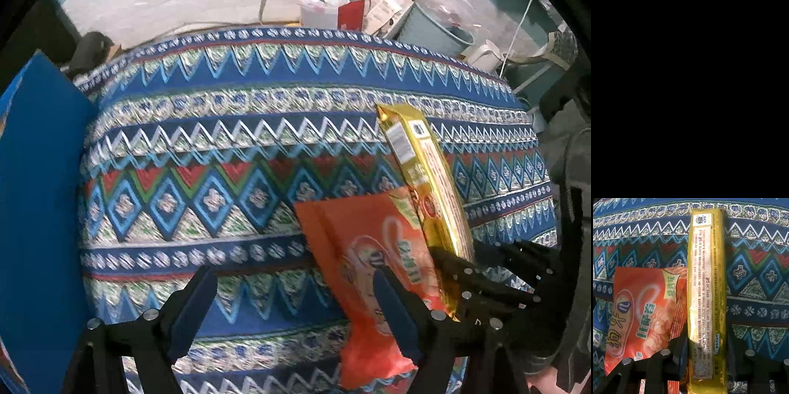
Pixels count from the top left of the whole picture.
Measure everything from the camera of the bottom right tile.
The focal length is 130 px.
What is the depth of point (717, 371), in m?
0.091
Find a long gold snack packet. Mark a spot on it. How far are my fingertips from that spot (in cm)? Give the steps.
Where the fingertips would meet: pixel (708, 331), depth ≈ 12.9 cm
Long gold snack packet: pixel (706, 294), depth ≈ 10.1 cm
Forward = object depth − fingertip depth = 10.1 − 12.9 = -2.8 cm
Right of the fingertips ≈ -0.2 cm
Down from the fingertips ≈ -3.8 cm
Distance = √(forward² + right² + down²) = √((-2.8)² + (-0.2)² + (-3.8)²) = 4.7 cm
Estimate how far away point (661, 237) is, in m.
0.152
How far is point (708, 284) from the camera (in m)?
0.103
